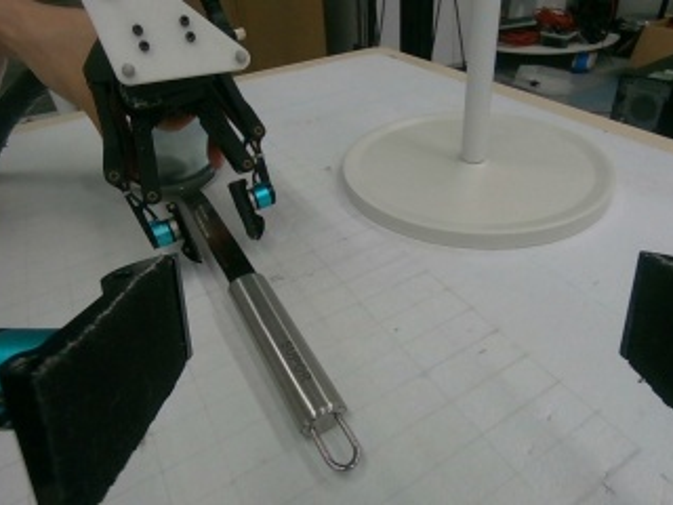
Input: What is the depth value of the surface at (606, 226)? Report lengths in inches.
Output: 11.6
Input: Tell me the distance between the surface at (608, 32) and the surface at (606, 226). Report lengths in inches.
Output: 121.6
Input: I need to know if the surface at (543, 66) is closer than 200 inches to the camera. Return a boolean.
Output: True
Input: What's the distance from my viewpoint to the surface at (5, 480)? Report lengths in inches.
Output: 7.6
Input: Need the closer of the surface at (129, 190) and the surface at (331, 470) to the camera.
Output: surface at (331, 470)
